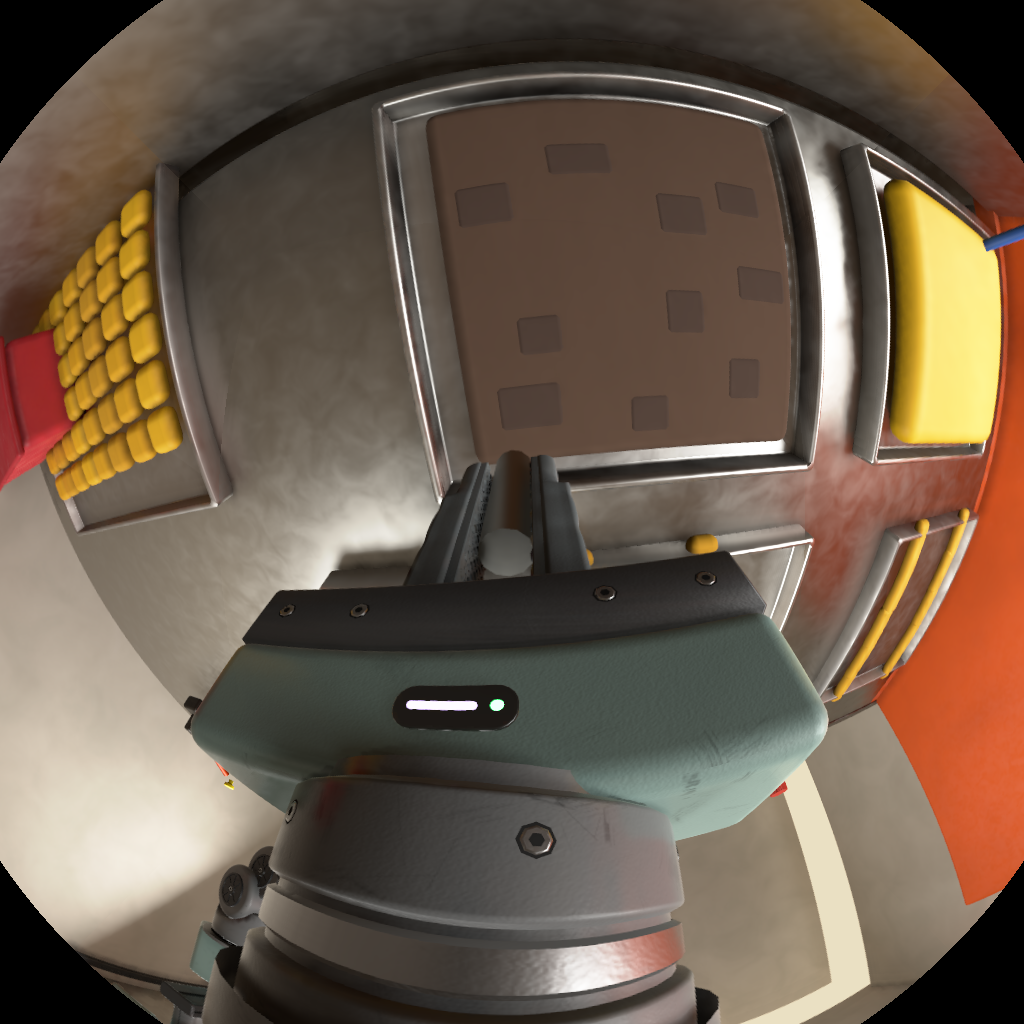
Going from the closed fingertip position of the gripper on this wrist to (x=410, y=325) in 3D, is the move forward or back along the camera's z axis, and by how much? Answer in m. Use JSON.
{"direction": "forward", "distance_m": 0.190}

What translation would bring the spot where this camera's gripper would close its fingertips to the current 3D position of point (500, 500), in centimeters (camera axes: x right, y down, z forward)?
(-0.5, 1.1, -4.0)

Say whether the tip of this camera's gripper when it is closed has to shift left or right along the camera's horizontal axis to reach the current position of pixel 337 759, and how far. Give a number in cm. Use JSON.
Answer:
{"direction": "left", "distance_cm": 2.5}

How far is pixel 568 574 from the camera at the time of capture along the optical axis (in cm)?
7.5

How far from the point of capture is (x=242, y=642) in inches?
29.36

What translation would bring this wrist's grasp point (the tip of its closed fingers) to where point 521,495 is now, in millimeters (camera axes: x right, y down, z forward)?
(3, 9, -35)

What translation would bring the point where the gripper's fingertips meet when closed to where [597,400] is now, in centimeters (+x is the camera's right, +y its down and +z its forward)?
(9.7, -11.2, 21.9)

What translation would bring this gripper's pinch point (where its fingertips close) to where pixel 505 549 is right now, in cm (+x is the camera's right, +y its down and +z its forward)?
(-0.3, 2.8, -5.7)

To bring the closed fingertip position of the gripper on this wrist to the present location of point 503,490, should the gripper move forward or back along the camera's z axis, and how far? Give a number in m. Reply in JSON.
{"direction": "back", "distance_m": 0.032}

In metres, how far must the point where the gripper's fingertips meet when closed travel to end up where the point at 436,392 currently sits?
0.315

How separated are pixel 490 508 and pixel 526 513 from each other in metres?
0.015

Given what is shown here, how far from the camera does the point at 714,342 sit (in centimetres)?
36.1

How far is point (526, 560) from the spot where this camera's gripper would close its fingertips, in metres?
0.064

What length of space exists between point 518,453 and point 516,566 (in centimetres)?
8.2

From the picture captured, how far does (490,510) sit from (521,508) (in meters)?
0.012

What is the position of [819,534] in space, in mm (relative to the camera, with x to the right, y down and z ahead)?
(583, 43, 539)

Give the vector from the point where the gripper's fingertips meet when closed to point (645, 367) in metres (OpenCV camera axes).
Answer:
(0.151, -0.148, 0.198)

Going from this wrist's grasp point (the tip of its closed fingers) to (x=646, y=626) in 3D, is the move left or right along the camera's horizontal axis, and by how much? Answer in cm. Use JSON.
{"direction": "right", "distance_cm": 2.2}

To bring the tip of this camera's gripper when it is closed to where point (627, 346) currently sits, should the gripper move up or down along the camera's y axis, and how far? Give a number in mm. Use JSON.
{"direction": "up", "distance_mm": 168}

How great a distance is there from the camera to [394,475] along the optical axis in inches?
20.53
